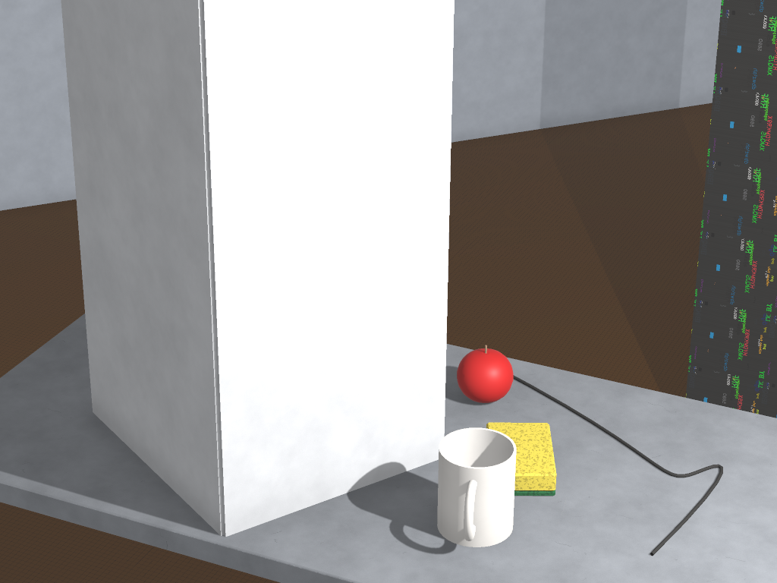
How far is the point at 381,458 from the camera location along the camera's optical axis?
212.8 centimetres

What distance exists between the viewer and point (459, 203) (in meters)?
4.849

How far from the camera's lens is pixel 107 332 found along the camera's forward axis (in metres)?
2.167

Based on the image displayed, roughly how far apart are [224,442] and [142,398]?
18.1 centimetres

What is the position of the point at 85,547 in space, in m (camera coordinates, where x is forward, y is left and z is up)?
(3.472, 0.561, -0.474)

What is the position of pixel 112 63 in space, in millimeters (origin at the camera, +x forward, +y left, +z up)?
(1965, 289, 239)

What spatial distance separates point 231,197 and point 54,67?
2928mm

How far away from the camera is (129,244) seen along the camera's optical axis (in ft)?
6.721

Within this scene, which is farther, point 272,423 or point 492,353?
point 492,353

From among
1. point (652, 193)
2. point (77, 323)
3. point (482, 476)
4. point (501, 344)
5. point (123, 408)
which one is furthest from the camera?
point (652, 193)

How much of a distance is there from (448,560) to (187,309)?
1.264 ft

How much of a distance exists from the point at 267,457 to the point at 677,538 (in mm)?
454

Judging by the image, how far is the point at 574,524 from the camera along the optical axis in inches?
81.28

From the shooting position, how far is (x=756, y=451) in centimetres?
220.2

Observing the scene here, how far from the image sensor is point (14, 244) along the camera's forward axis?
461.4 centimetres

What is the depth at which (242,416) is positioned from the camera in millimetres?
1988

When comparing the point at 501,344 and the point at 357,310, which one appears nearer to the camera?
the point at 357,310
